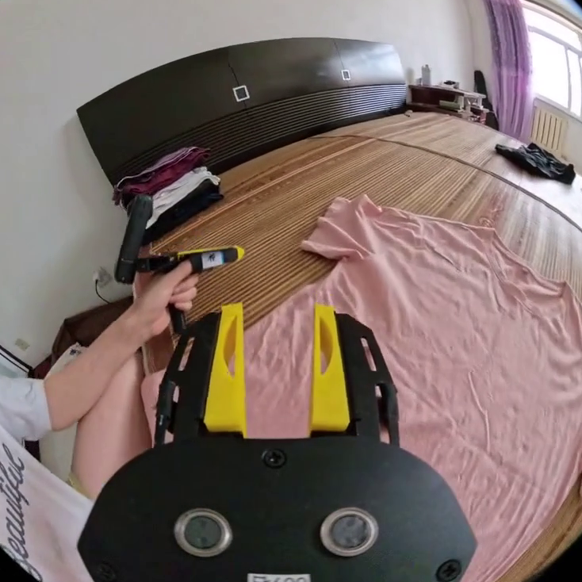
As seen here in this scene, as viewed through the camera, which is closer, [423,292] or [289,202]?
[423,292]

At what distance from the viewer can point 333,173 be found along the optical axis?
653mm

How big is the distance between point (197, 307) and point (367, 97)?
1723mm

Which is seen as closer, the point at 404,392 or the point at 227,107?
the point at 404,392

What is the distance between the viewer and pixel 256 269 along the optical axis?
45.3 centimetres

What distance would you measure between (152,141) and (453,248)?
3.942ft

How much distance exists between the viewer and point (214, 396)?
0.219 ft

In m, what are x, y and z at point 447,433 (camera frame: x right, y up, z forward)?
(0.197, -0.179, 0.207)

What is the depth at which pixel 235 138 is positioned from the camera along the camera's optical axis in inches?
37.48

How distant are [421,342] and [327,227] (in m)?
0.30

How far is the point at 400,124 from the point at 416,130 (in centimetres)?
17.3

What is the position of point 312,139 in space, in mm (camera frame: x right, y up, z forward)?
(128, 822, 1043)

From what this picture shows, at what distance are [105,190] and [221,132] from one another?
666 mm

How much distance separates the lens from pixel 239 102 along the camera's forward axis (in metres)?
0.85

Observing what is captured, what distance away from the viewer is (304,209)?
1.826 ft

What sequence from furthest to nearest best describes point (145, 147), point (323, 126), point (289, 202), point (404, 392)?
point (323, 126) > point (145, 147) > point (289, 202) > point (404, 392)

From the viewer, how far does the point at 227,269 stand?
0.47 metres

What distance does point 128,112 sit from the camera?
24.62 inches

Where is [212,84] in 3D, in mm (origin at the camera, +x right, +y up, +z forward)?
(-364, 977, 736)

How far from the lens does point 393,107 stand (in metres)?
1.29

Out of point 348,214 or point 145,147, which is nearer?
point 348,214

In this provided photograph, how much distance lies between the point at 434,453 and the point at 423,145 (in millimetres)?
1010

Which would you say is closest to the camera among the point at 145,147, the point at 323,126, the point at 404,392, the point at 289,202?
the point at 404,392
